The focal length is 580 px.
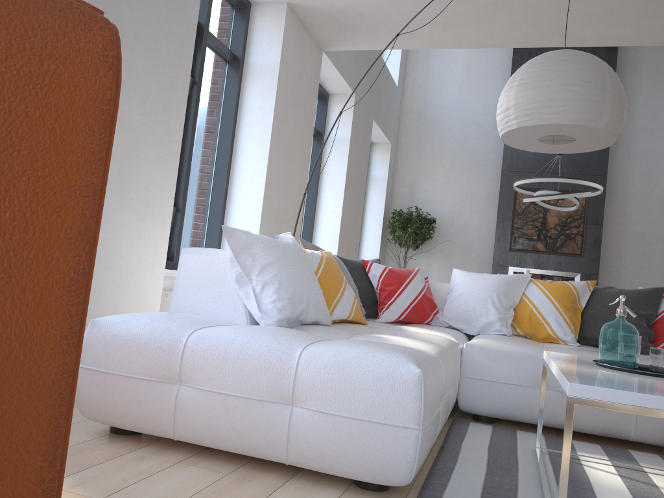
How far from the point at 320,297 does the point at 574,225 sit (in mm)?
6957

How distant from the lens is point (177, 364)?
6.38 feet

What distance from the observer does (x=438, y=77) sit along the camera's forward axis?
966 cm

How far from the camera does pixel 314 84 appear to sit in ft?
18.9

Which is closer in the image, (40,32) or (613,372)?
(40,32)

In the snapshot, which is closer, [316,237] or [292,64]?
[292,64]

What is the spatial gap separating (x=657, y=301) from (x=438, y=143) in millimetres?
6486

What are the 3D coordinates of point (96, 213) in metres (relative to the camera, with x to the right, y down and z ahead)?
(-0.15, -0.02, 0.37)

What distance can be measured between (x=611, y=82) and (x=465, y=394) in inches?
64.9

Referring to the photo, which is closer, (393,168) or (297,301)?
(297,301)

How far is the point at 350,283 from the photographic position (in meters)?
3.33

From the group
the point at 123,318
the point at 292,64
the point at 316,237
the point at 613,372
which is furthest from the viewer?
the point at 316,237

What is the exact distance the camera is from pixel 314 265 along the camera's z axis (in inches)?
113

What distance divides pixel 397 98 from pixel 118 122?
7.05 metres

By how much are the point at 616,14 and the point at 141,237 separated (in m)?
3.99

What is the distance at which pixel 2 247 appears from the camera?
327mm

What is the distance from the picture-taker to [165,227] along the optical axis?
11.6 ft

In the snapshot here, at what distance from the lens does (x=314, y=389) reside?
1793mm

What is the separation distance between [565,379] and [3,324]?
1500mm

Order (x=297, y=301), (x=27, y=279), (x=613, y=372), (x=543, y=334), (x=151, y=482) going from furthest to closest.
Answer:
(x=543, y=334)
(x=297, y=301)
(x=613, y=372)
(x=151, y=482)
(x=27, y=279)

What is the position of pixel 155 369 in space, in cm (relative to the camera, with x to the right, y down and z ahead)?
(-60, 41, 196)

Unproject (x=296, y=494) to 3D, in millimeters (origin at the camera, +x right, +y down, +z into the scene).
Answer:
(-106, 725, 1699)

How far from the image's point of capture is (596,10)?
14.8 feet
